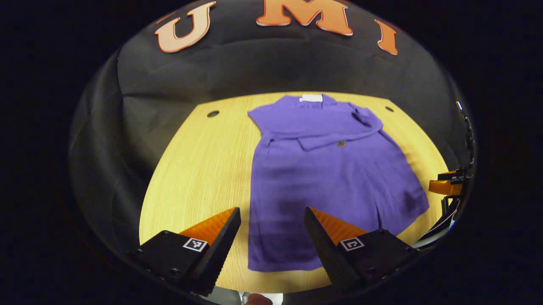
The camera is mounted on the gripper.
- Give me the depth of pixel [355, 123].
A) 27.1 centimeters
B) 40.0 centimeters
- B)
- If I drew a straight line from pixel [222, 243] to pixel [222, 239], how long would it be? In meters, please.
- 0.004 meters
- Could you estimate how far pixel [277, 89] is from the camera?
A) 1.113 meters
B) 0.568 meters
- B)
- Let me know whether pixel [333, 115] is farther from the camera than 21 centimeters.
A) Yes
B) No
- A)
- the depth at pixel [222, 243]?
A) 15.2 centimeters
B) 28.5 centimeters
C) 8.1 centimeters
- C)
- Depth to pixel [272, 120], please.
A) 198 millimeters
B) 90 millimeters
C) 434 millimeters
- C)
